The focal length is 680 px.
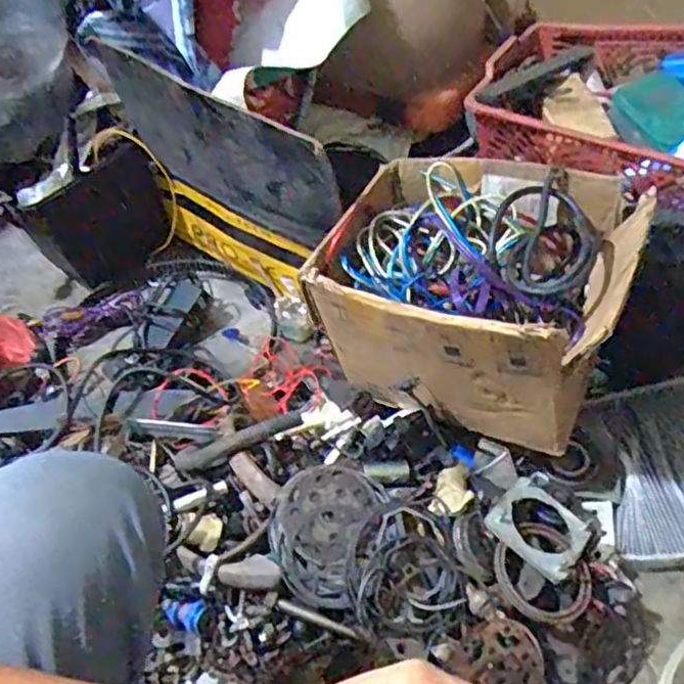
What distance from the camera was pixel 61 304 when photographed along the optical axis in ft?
3.345

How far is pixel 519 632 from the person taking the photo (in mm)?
629

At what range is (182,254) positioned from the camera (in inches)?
41.56

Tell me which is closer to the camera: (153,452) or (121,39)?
(153,452)

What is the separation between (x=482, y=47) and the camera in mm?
960

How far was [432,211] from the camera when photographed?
72.5cm

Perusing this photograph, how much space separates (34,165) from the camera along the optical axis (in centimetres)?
99.8

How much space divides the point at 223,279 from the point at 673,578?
0.716 meters

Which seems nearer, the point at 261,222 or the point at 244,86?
the point at 244,86

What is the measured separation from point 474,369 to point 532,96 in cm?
38.5

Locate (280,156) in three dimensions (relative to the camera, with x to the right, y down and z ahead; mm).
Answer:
(-70, -211, 773)

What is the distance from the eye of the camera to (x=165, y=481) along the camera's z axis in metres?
0.743

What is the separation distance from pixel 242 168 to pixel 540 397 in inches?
17.67

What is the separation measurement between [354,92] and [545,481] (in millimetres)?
557

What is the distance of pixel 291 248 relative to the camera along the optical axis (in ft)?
3.055

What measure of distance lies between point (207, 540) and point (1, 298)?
676 millimetres

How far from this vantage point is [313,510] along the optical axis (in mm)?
667

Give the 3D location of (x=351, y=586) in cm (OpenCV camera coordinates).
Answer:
(0.9, 23.4, 64.6)

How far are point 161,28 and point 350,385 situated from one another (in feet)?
1.580

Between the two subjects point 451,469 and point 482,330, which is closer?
point 482,330

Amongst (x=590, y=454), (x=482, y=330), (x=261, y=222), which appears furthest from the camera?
(x=261, y=222)

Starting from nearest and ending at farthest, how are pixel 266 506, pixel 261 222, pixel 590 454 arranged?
pixel 266 506 < pixel 590 454 < pixel 261 222

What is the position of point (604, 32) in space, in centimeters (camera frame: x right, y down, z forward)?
(33.7, -39.8, 87.3)
